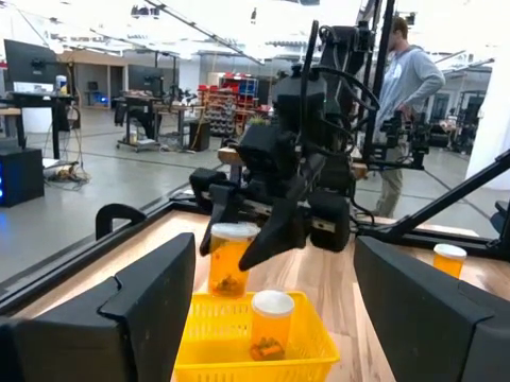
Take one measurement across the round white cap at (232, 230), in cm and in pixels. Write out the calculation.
True span ≈ 4.8 cm
Edge pixels: (211, 230), (258, 230)
Span in the image = 258 - 211 = 47 px
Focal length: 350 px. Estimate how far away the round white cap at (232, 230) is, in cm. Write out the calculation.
Depth = focal length * true span / span in the image = 350 * 4.8 / 47 = 35.7 cm
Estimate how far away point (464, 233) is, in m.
0.76
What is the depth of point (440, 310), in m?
0.07
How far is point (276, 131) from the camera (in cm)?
36.5
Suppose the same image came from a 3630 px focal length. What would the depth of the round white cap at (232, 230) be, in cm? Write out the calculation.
Depth = focal length * true span / span in the image = 3630 * 4.8 / 47 = 370.7 cm
